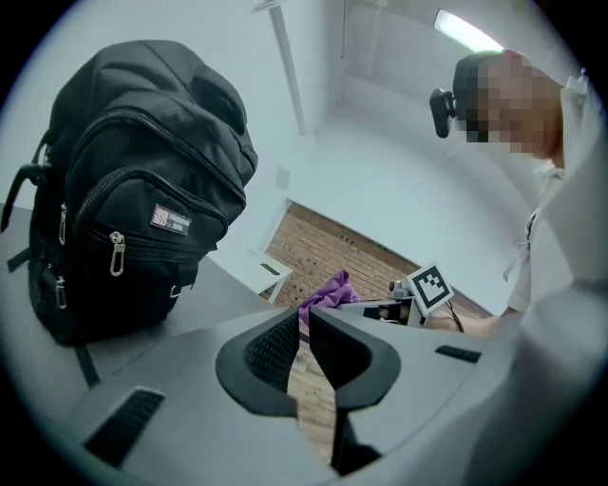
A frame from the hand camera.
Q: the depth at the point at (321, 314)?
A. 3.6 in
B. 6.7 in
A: A
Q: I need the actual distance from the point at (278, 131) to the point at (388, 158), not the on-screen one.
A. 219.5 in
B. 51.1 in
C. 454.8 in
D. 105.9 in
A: B
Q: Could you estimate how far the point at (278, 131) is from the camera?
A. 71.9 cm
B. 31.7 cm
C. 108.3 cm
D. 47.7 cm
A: C
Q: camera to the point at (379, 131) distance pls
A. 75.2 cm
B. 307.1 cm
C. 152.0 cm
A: C
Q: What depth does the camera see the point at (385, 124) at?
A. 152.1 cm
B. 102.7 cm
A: A
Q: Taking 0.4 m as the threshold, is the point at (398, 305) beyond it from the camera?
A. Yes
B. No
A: B
